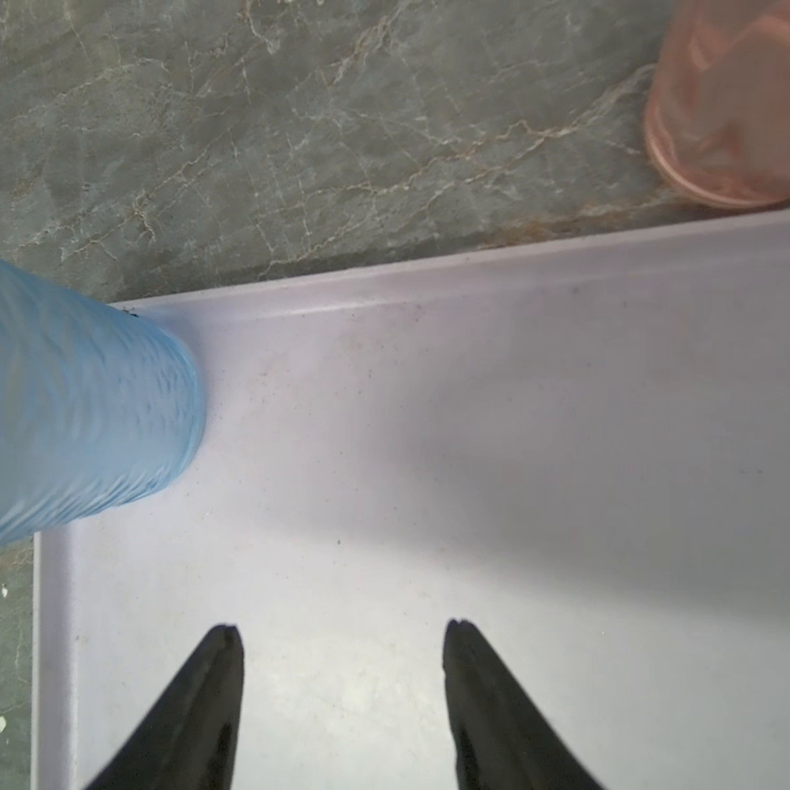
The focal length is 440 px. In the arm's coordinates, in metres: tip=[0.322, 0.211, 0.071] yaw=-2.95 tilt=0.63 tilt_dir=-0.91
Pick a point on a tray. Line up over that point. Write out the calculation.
Tray: pixel (641, 448)
Going straight down, the gripper lands at: (390, 564)
Offset right in the picture ≈ 0.076 m
Offset up in the picture ≈ 0.037 m
Picture right, in the arm's axes = (cos(yaw), sin(yaw)) = (cos(-2.95), sin(-2.95)) = (-0.982, -0.190)
Picture up, in the arm's axes = (-sin(yaw), cos(yaw)) = (0.190, -0.982)
Move = offset right · picture right + offset up · picture up = 0.076 · (-0.982, -0.190) + 0.037 · (0.190, -0.982) = (-0.068, -0.051) m
Target = tip + move = (0.322, 0.211) + (-0.068, -0.051) = (0.254, 0.160) m
Distance to move = √((-0.068)² + (-0.051)²) = 0.085 m
Lined up to begin with (within 0.02 m)? 0.085 ≥ 0.02, so no
